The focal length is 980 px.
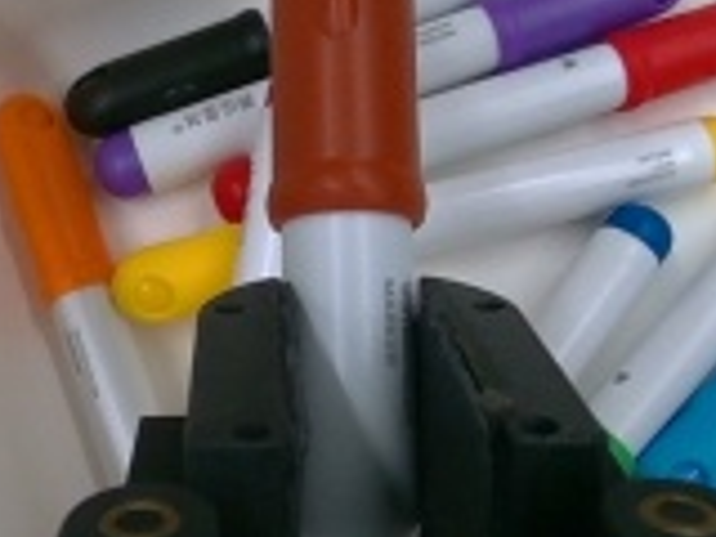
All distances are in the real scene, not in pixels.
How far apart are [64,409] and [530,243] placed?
104 mm

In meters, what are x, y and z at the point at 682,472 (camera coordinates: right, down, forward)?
(0.062, 0.039, 0.193)

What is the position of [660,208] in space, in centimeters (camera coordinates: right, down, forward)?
(6.5, -1.3, 22.0)

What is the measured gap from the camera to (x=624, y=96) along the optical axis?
211 mm

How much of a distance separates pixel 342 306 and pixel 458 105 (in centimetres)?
11.9

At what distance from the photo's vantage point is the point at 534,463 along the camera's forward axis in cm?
7.0

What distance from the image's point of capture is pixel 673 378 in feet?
0.647

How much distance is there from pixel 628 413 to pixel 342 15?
0.400 feet

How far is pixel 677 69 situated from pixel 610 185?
29 mm

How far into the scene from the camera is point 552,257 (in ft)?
0.705

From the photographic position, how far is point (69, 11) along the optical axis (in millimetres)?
196

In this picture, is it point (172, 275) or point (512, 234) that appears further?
point (512, 234)

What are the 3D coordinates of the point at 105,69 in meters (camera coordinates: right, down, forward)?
(-0.053, -0.042, 0.201)

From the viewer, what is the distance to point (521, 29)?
8.23 inches

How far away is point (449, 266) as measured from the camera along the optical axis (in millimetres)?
212

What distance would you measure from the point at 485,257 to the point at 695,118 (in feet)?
0.176

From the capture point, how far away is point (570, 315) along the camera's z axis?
20.0 cm

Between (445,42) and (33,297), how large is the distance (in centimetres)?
9.9

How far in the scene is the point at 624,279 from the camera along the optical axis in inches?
7.96
